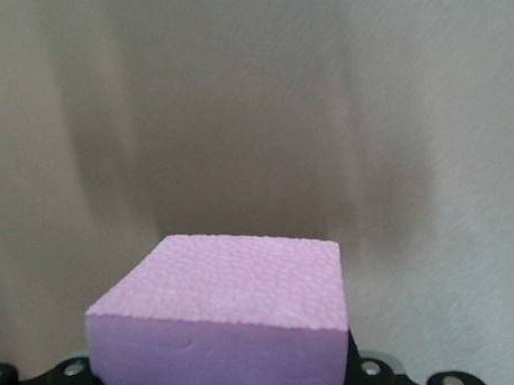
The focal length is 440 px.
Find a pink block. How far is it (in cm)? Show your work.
Pixel: (218, 342)
Endpoints: (88, 338), (347, 338)
Size in pixels = 347 − 88 = 259 px
Physical size ≈ 5.9 cm
Depth = focal length × physical size / size in pixels = 440 × 5.9 / 259 = 10.0 cm
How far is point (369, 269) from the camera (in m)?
0.17
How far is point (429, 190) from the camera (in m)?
0.16
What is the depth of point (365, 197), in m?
0.17
